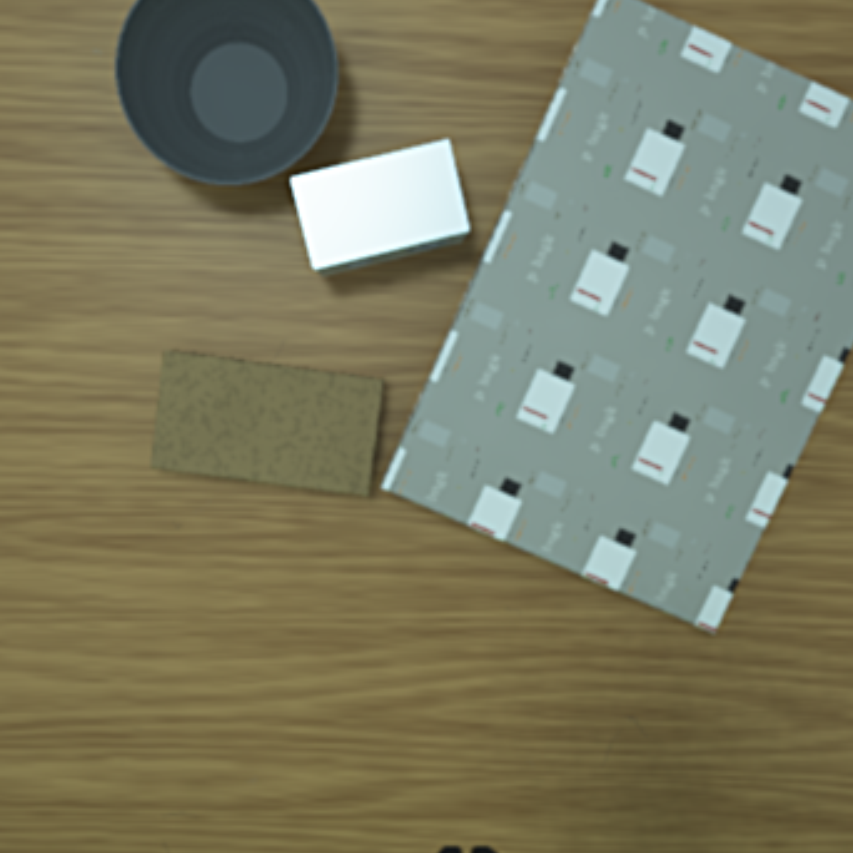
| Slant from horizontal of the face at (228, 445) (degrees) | 0° |
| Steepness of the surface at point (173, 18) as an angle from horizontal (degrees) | 55° |
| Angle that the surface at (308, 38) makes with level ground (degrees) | 57° |
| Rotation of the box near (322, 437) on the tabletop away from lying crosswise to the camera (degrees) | 8° |
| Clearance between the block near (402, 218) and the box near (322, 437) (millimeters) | 43 millimetres |
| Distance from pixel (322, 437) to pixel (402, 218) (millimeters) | 106 millimetres |
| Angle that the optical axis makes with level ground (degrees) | 85° |
